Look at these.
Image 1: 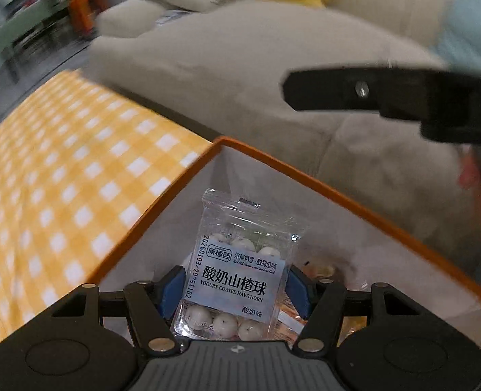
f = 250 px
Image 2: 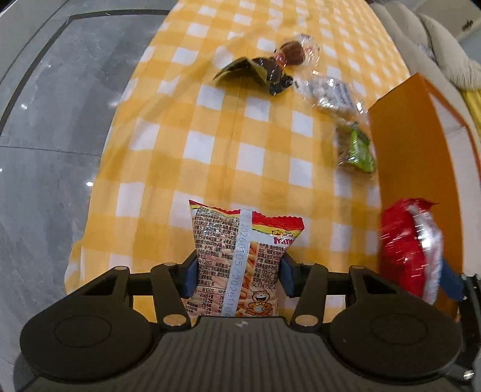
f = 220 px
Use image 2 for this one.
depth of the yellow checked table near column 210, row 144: 20 centimetres
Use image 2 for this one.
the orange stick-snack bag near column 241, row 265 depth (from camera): 12 centimetres
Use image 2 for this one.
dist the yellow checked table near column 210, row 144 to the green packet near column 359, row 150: 16 centimetres
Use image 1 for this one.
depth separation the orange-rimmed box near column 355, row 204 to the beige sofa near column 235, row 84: 33 centimetres
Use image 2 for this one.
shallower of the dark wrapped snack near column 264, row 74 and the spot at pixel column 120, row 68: the dark wrapped snack near column 264, row 74
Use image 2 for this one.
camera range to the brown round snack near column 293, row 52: 23 centimetres
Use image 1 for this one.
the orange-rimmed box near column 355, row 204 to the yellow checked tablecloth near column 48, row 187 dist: 44 centimetres
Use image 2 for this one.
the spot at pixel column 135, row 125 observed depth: 18 centimetres
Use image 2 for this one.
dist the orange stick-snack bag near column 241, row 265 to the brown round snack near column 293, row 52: 26 centimetres
